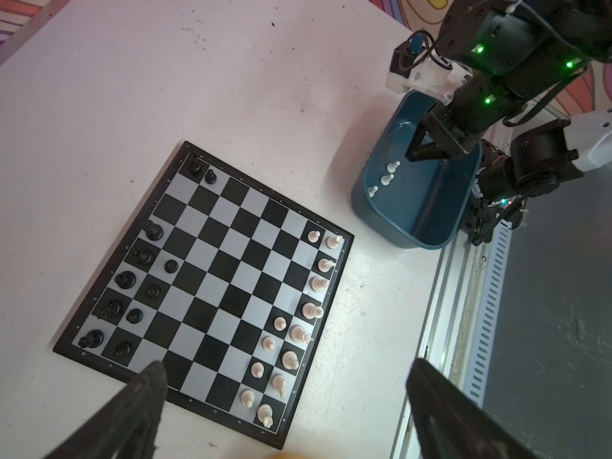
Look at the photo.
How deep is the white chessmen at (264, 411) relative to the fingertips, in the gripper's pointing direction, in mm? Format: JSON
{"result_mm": 126}
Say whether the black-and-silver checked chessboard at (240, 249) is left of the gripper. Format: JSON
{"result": true}
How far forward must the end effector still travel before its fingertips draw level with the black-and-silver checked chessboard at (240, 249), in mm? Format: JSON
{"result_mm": 246}
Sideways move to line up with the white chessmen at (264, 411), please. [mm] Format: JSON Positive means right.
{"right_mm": -23}
